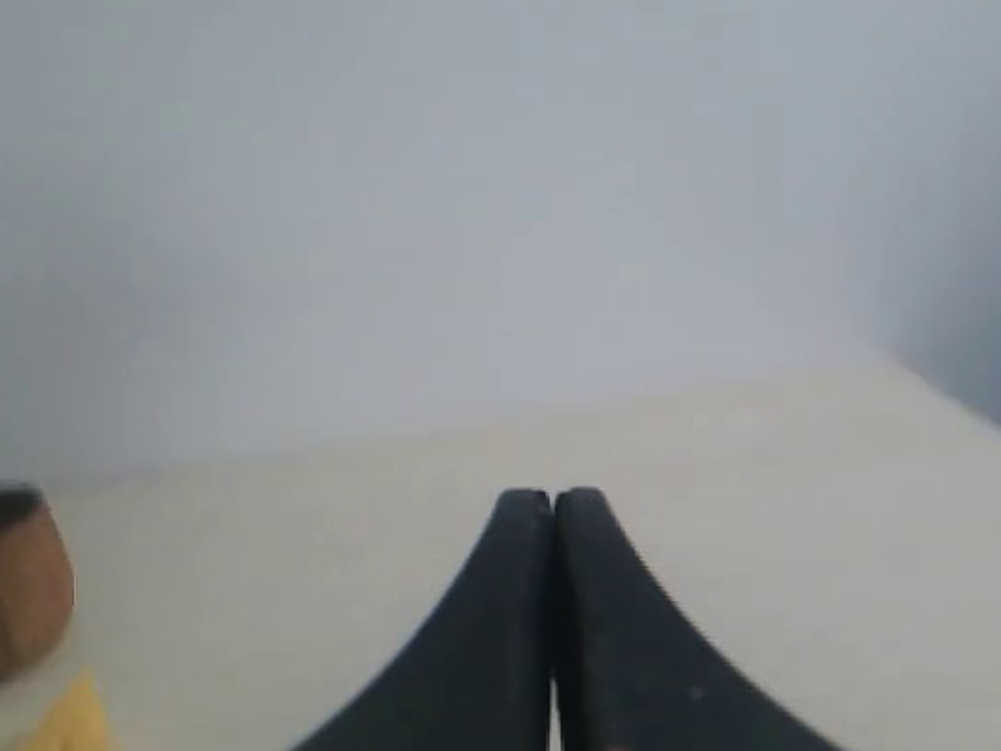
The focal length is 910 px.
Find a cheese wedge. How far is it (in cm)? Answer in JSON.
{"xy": [67, 750], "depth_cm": 38.2}
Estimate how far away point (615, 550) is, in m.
0.098
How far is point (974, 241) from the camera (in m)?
0.751
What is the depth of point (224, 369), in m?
0.675
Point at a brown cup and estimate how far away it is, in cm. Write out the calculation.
Position in the image: (13, 574)
Endpoints: (13, 483), (13, 674)
Apparent span = 674 - 483 = 191 px
Actual span ≈ 10.1 cm
Depth = focal length × actual span / apparent span = 910 × 10.1 / 191 = 48.1 cm
